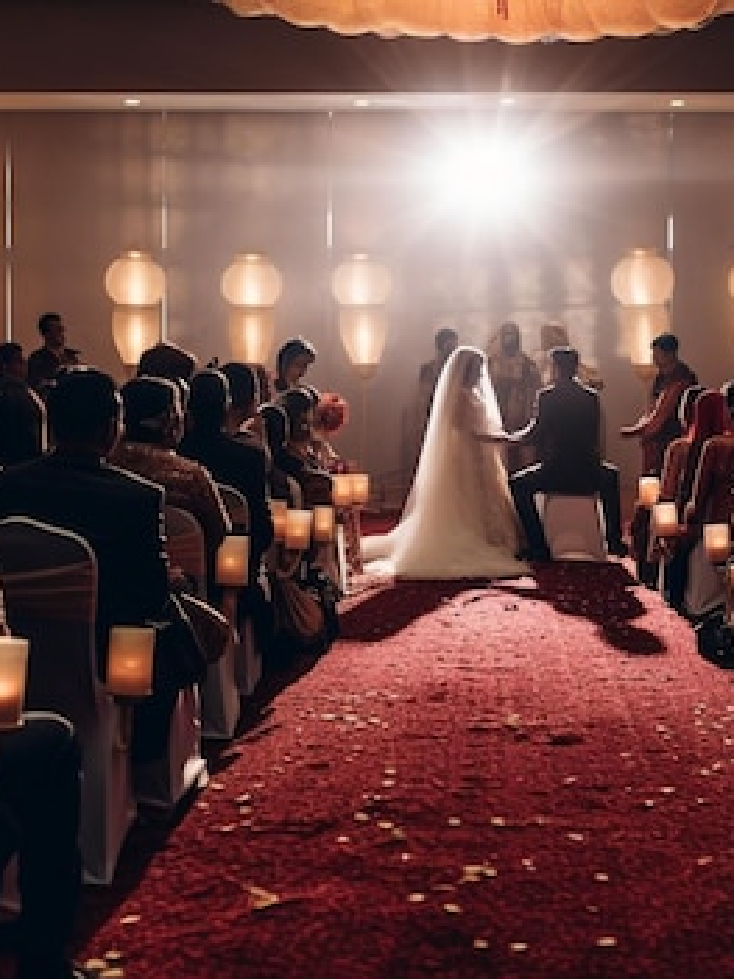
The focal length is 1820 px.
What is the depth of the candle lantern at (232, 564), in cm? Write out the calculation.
Edges: (234, 534), (231, 587)
Actual size ≈ 15.9 cm
Size in pixels = √((234 − 231)² + (587 − 534)²) = 53 px
Depth = focal length × actual size / size in pixels = 1820 × 15.9 / 53 = 546.0 cm
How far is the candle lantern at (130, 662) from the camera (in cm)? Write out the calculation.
Edges: (132, 625), (127, 699)
Actual size ≈ 16.1 cm
Size in pixels = √((132 − 127)² + (699 − 625)²) = 74 px
Depth = focal length × actual size / size in pixels = 1820 × 16.1 / 74 = 396.0 cm
